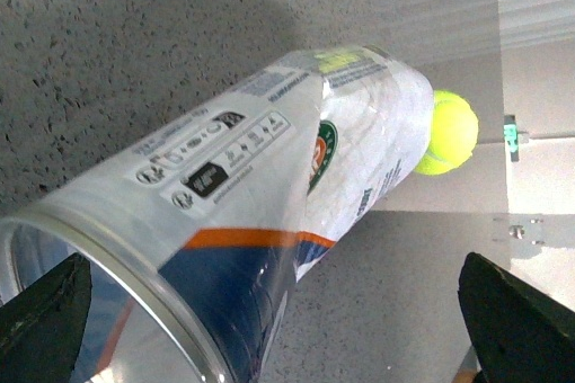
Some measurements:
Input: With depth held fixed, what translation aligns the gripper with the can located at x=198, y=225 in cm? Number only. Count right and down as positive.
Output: [-1.5, -1.3]
